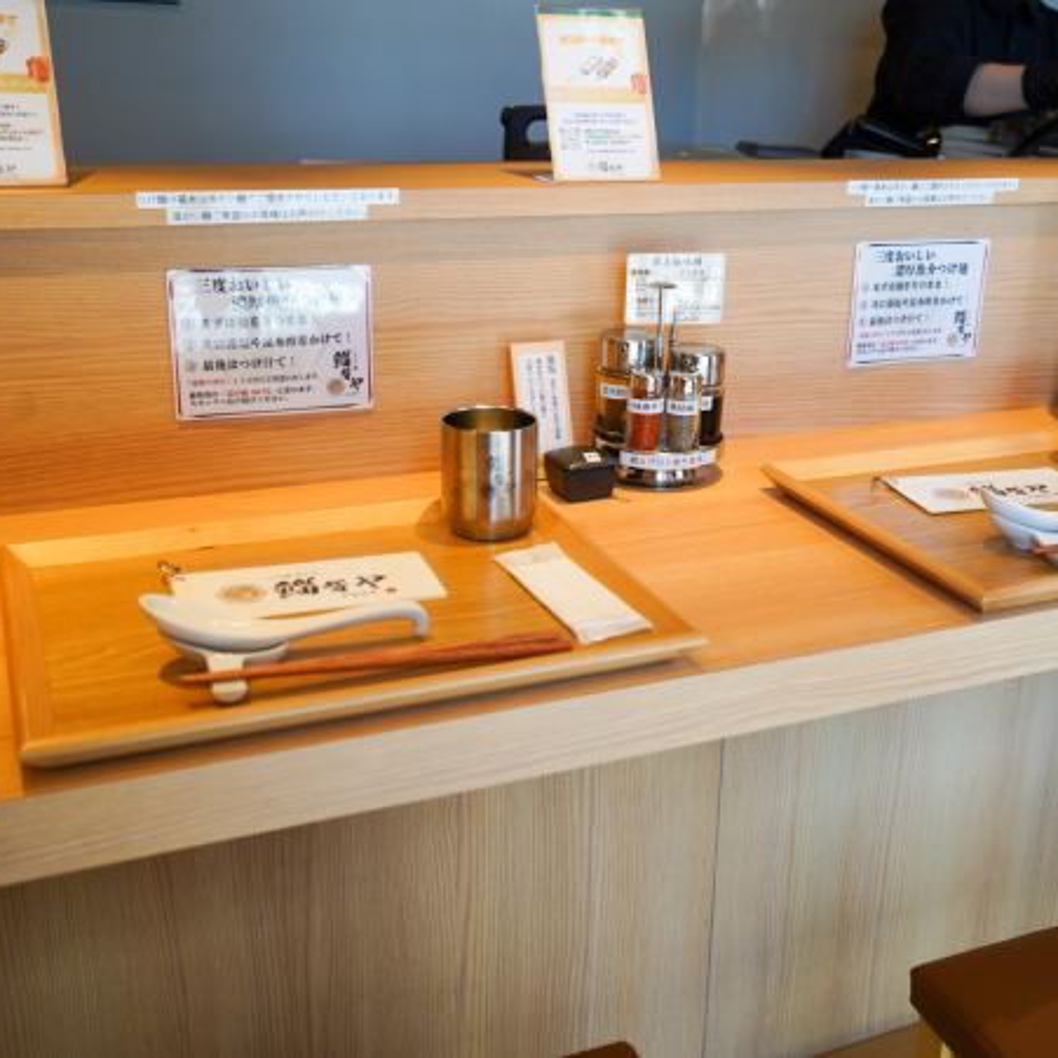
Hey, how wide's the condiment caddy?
approximately 0.10 m

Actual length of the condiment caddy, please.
approximately 0.15 m

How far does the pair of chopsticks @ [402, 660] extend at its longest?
approximately 0.24 m

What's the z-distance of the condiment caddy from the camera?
approximately 1.43 m

